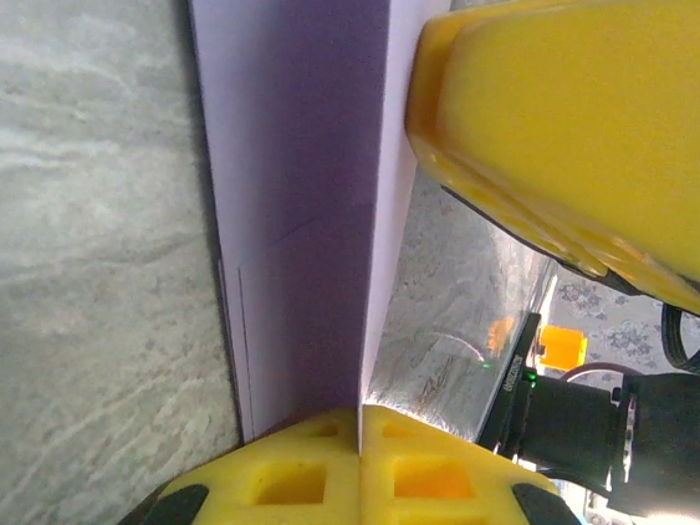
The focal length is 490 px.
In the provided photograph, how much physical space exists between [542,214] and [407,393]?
0.323 feet

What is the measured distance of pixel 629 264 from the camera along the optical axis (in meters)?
0.070

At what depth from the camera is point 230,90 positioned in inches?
2.35

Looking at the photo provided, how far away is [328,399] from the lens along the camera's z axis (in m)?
0.086

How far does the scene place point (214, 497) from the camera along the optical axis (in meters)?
0.062

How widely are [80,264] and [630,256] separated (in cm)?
6.7

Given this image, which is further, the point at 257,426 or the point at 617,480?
the point at 617,480

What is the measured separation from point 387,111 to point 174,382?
0.045 metres

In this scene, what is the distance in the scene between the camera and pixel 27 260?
4.6cm

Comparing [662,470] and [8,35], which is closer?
[8,35]

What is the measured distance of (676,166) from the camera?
5.4cm

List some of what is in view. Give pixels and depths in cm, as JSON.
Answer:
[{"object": "paper", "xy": [306, 176], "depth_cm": 6.6}]

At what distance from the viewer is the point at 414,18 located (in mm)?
63

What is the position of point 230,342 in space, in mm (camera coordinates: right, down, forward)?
(-18, 12, 73)

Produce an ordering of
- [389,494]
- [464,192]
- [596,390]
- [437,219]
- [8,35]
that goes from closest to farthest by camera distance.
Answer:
[8,35], [389,494], [464,192], [437,219], [596,390]

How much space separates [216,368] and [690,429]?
309mm

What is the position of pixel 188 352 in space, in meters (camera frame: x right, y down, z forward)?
(-0.022, 0.012, 0.066)

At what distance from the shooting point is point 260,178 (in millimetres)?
65
